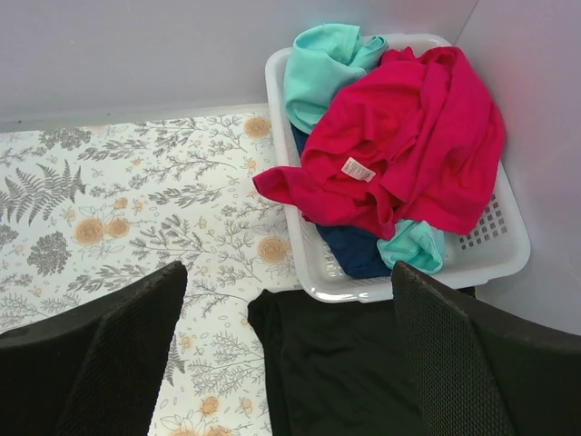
Please report the distance between the lens and the crimson-red t-shirt near (409,151). I need it in cm. A rough figure will do. Leave out the unit. 42
Which one is more in the foreground, the spot at (423,122) or the spot at (424,381)? spot at (424,381)
In three-dimensional space, how far apart are the white basket near (495,254) and the crimson-red t-shirt near (409,151), in cm? A rough figure will do. Leave out the unit. 16
What distance separates the teal shirt near (322,64) from the camera, in cm? A rough figure will do. Leave out the unit. 45
Tell me the distance between the camera and the white basket near (495,254). I need it in cm. A rough figure will do. Leave out the unit. 42
How far into the scene is the spot at (141,97), counting from the camera, in cm? A rough figure will do. Leave out the unit. 57
